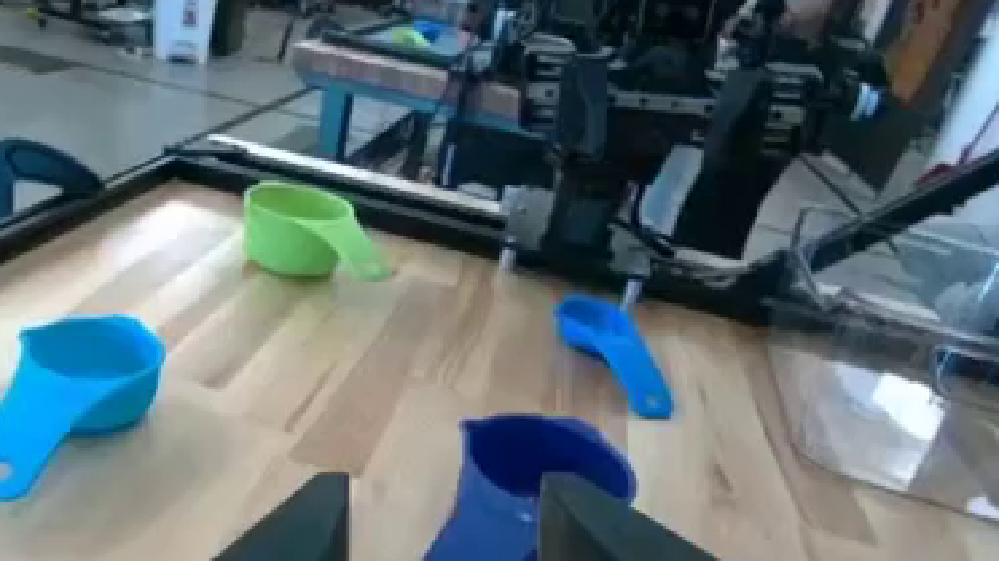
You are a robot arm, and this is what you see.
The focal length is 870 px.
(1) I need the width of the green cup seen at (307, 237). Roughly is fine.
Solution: 0.09m.
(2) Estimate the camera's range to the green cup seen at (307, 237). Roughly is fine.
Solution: 0.61m.
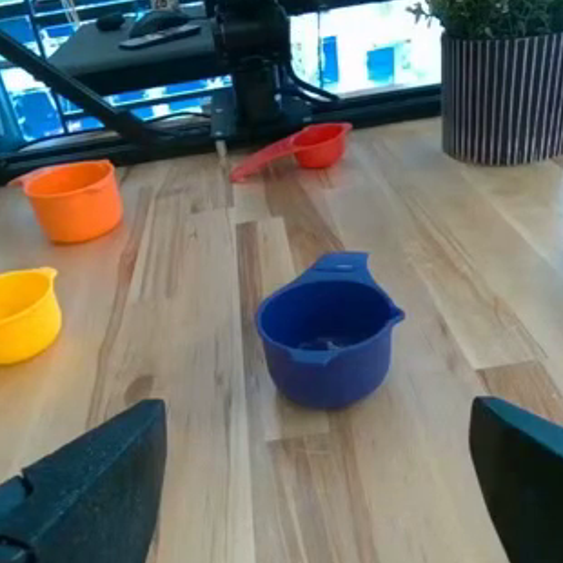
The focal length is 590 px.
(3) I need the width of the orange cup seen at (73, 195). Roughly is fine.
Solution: 0.08m.
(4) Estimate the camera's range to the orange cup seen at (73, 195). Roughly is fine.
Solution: 0.53m.
